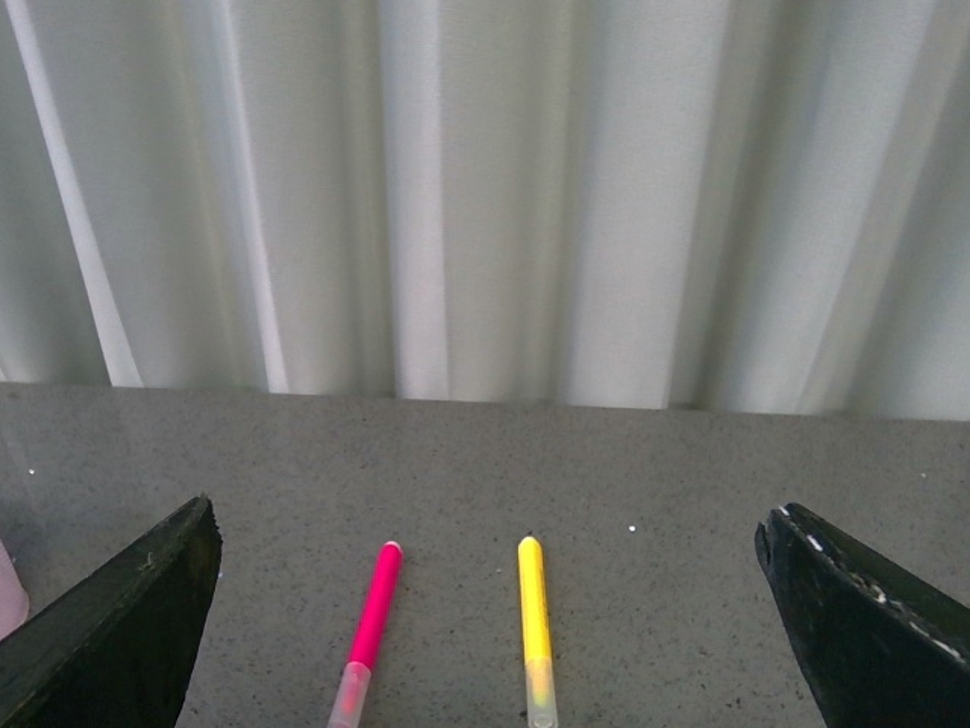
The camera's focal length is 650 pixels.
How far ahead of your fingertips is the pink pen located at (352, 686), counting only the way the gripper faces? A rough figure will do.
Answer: Approximately 15 cm.
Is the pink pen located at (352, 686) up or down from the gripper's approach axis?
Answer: Down.
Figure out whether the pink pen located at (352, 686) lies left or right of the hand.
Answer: Left.
